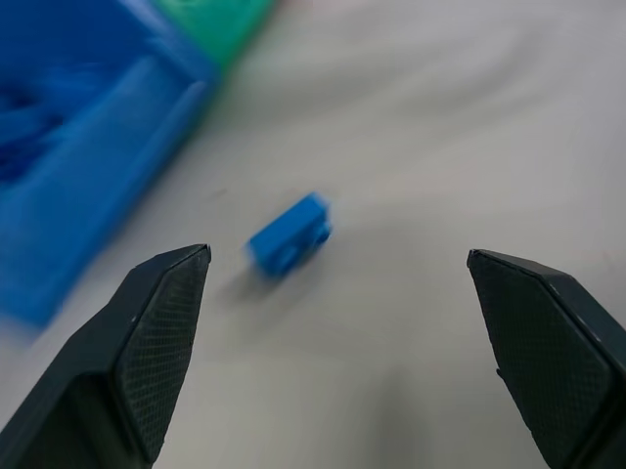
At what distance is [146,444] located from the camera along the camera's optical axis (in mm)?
63

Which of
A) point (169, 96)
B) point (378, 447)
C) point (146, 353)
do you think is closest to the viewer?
point (146, 353)

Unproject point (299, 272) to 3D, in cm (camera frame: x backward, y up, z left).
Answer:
(-14.4, -1.3, 0.5)

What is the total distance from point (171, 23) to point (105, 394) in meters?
0.150

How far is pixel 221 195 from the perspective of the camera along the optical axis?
16.6 centimetres

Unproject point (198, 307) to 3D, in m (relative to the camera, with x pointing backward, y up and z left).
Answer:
(-0.091, -0.017, 0.027)

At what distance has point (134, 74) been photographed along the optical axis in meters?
0.145

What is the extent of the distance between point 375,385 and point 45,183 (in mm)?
120

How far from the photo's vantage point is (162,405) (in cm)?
7.0

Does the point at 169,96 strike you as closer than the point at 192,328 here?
No

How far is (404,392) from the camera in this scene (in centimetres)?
11.0

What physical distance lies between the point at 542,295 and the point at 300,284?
3.33 inches

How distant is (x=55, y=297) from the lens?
0.120m

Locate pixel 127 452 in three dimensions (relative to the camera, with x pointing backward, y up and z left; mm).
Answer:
(-62, -35, 30)

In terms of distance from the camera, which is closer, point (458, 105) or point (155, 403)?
point (155, 403)

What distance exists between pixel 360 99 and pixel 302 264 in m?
0.097

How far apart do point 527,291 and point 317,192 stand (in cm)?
10.0

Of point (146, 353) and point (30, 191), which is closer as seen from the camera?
point (146, 353)

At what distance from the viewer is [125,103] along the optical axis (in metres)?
0.141

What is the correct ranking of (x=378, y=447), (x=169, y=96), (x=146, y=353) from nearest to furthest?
(x=146, y=353) < (x=378, y=447) < (x=169, y=96)

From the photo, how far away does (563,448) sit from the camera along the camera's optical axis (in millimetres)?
65

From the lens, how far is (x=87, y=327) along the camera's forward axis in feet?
0.204

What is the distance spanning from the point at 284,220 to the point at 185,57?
0.268 feet
